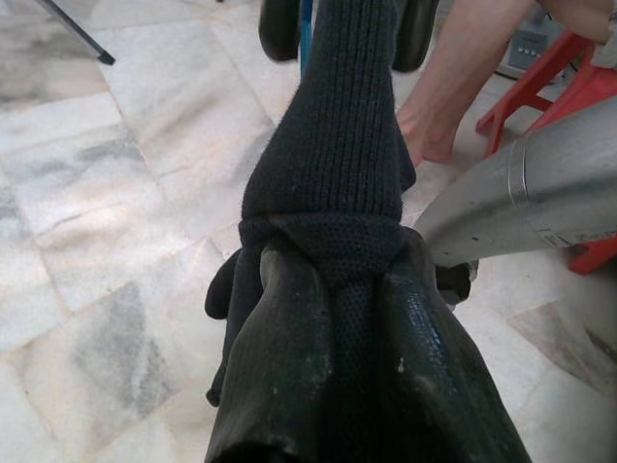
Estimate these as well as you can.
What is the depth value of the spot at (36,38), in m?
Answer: 1.010 m
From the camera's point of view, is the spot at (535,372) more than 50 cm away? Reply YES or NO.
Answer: YES
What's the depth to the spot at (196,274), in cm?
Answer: 79.8 cm
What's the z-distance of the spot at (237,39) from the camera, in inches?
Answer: 42.4 in
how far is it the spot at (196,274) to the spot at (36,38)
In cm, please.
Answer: 78.7 cm
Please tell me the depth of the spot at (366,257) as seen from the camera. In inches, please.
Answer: 2.9 in
